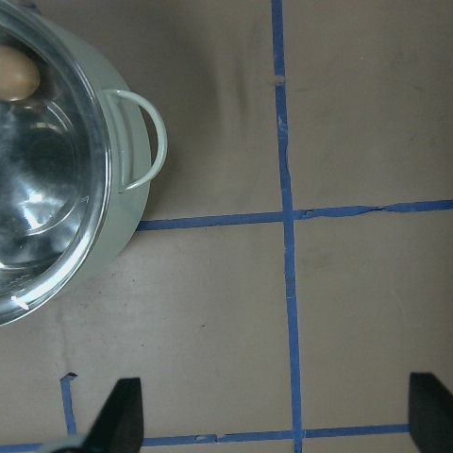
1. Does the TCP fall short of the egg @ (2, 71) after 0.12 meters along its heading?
Yep
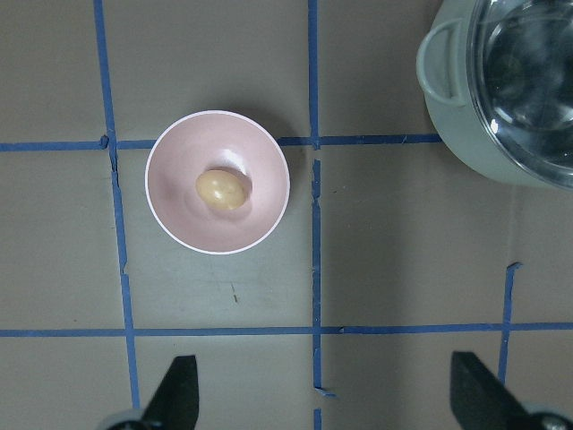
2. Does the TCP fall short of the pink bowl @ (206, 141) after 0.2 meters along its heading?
Yep
